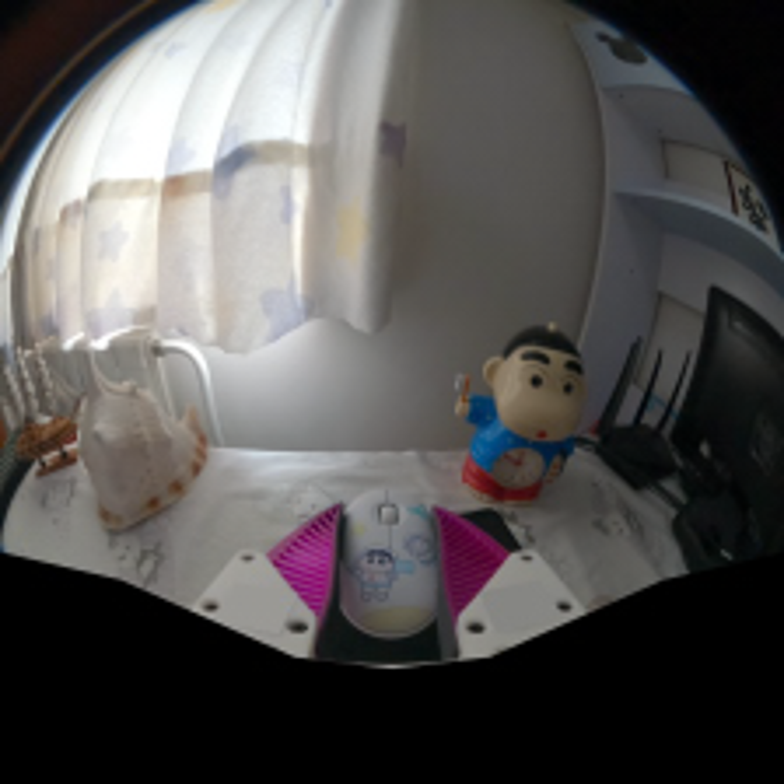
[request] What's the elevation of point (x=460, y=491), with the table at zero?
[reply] 0.0 inches
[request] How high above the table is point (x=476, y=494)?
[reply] 0.0 inches
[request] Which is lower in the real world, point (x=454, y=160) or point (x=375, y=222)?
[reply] point (x=375, y=222)
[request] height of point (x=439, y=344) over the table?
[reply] 3.5 inches
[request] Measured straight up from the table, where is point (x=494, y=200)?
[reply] 15.6 inches
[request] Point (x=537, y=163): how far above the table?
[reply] 20.2 inches
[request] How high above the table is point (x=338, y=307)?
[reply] 6.1 inches
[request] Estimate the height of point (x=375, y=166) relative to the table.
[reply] 15.7 inches
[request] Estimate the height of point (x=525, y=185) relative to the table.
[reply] 17.8 inches
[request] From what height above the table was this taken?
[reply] 11.4 inches
